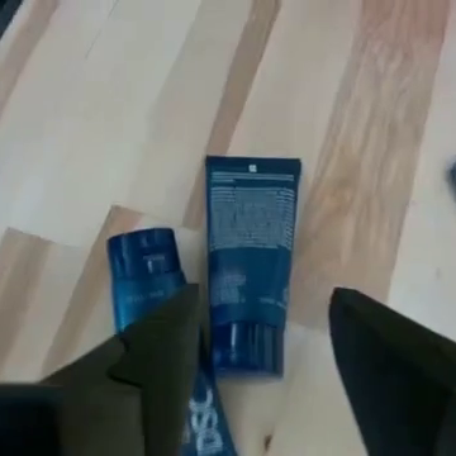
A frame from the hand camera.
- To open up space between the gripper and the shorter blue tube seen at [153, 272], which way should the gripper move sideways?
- Right.
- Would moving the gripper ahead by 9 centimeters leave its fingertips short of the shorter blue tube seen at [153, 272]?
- No.
